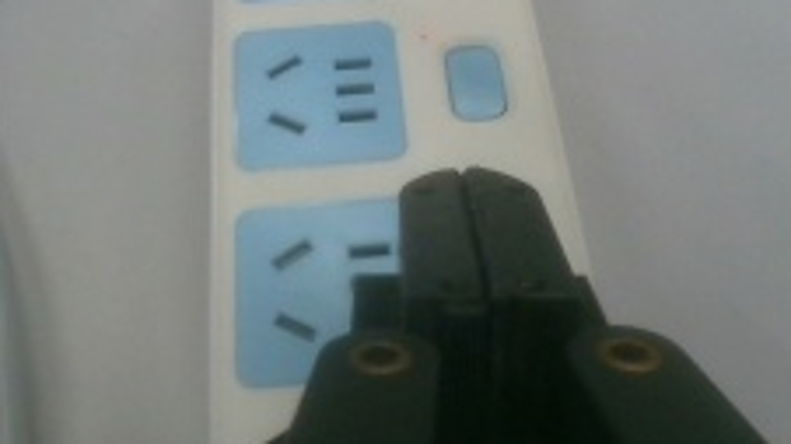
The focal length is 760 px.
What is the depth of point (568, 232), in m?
0.140
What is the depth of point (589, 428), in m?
0.066
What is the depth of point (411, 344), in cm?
7.4
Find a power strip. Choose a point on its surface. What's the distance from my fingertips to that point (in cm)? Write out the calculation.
Where the fingertips would meet: at (453, 240), depth ≈ 11.2 cm
Power strip: at (383, 85), depth ≈ 15.7 cm
Ahead = object depth − fingertip depth = 15.7 − 11.2 = 4.5 cm
Right of the fingertips ≈ -1.1 cm
Down from the fingertips ≈ -2.9 cm
Total distance = √(ahead² + right² + down²) = √(4.5² + (-1.1)² + (-2.9)²) = 5.5 cm
